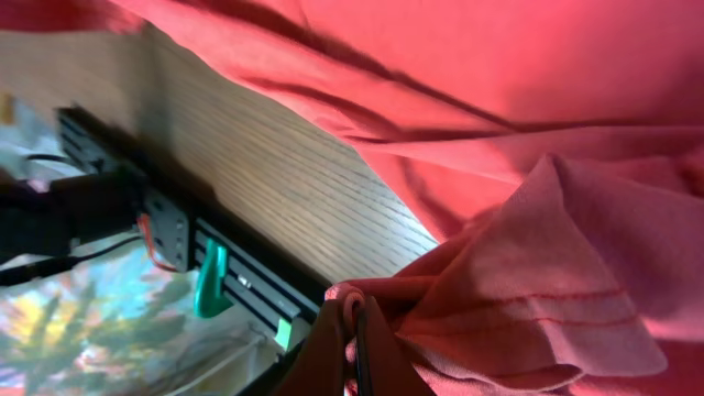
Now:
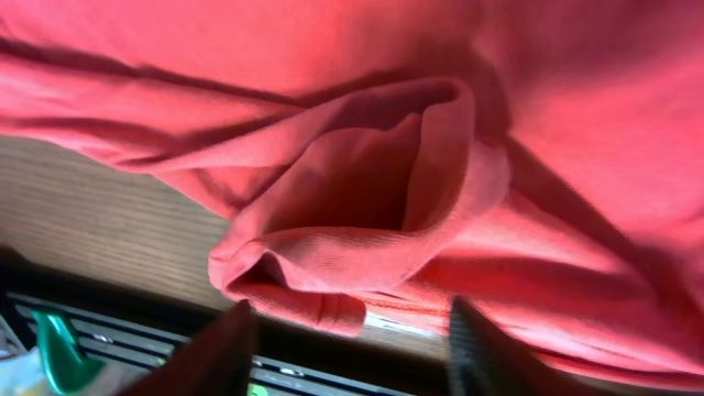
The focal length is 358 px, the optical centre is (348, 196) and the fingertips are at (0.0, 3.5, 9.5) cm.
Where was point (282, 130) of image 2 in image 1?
[497, 145]
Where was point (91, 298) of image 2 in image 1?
[252, 245]
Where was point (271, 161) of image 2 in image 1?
[476, 169]
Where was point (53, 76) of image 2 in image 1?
[330, 65]
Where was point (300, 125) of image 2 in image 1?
[516, 145]
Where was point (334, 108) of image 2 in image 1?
[555, 136]
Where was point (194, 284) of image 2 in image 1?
[339, 264]
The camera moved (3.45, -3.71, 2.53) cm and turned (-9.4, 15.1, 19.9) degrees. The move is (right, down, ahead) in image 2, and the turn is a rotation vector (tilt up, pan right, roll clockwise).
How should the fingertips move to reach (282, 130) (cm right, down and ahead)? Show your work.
In image 1: (497, 145)
Lens distortion: small
With the camera's turn undone = (497, 145) rotated by (9.4, -15.1, -19.9) degrees = (366, 58)
Disparity in x = 366 - 282 = 84 px
Pixels from centre = 366 - 348 = 18 px
Depth = (focal length × move right - pixels from centre × move ahead) / disparity = (358 × 3.45 - 18 × 2.53) / 84 = (1235.1 - 45.54) / 84 = 1189.56 / 84 = 14.2 cm
Right of the camera = (x - centre x) × depth / focal length = (282 - 348) × 14.2 / 358 = -2.6 cm
Down from the camera = (y - centre y) × depth / focal length = (130 - 196) × 14.2 / 358 = -2.6 cm
Offset = (right, down, depth) - fingertips = (-2.6, -2.6, 14.2) - (0.0, 3.5, 9.5) = (-2.6, -6.1, 4.7) cm
Between the fingers? no
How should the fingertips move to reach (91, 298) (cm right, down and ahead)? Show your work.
In image 1: (252, 245)
Lens distortion: small
With the camera's turn undone = (252, 245) rotated by (9.4, -15.1, -19.9) degrees = (160, 239)
Disparity in x = 160 - 91 = 69 px
Pixels from centre = 160 - 348 = -188 px
Depth = (focal length × move right - pixels from centre × move ahead) / disparity = (358 × 3.45 - (-188) × 2.53) / 69 = (1235.1 - (-475.64)) / 69 = 1710.74 / 69 = 24.8 cm
Right of the camera ≈ -18.0 cm
Down from the camera ≈ 7.2 cm
Offset = (right, down, depth) - fingertips = (-18.0, 7.2, 24.8) - (0.0, 3.5, 9.5) = (-18.0, 3.7, 15.3) cm
Between the fingers? no
